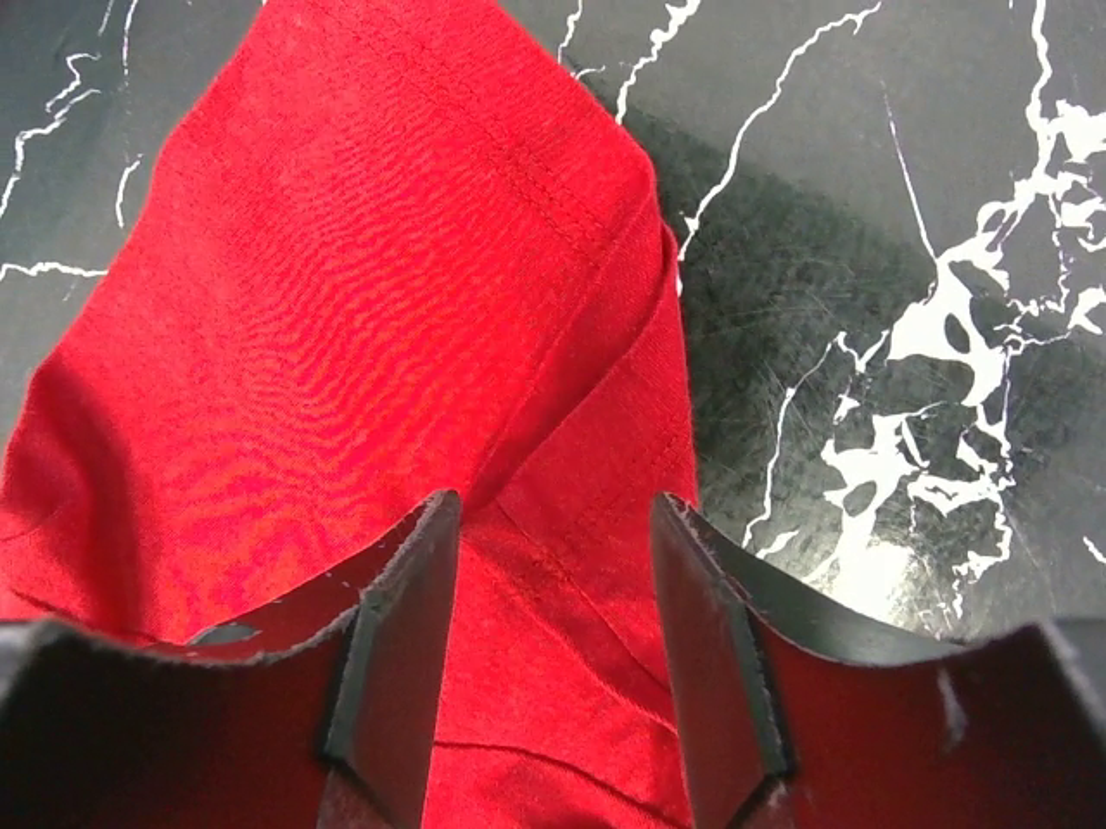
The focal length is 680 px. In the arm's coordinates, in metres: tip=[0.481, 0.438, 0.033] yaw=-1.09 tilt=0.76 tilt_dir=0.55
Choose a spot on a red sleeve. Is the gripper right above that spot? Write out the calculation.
Red sleeve: pixel (398, 259)
Spot straight below the gripper: (554, 502)
Error right in the image ~ -0.036 m
Error up in the image ~ 0.055 m
Image right, in the arm's axes = (cos(yaw), sin(yaw)) = (cos(-1.09), sin(-1.09)) = (0.462, -0.887)
Image up, in the arm's axes = (-sin(yaw), cos(yaw)) = (0.887, 0.462)
Move = error right * image right + error up * image up = -0.036 * (0.462, -0.887) + 0.055 * (0.887, 0.462) = (0.032, 0.057) m
Target = tip + move = (0.481, 0.438) + (0.032, 0.057) = (0.513, 0.495) m
Distance to move = sqrt(0.032**2 + 0.057**2) = 0.065 m
Lined up (within 0.02 m)? 0.065 >= 0.02, so no
